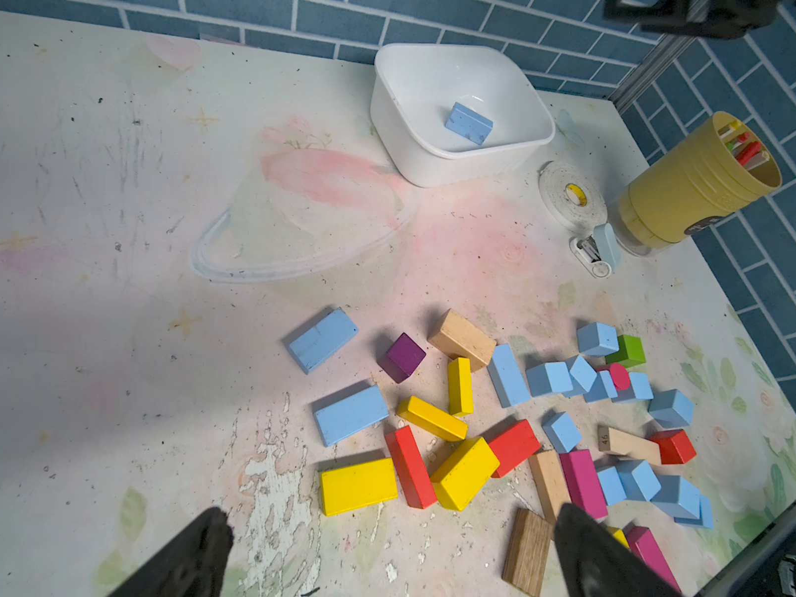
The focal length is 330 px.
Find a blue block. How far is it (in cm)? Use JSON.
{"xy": [323, 341], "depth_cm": 30.1}
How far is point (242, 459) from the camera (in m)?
0.261
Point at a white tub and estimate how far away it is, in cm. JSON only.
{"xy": [429, 75], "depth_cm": 46.6}
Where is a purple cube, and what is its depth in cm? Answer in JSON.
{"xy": [402, 357], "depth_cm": 30.6}
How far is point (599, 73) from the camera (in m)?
0.674
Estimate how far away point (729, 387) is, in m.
0.500
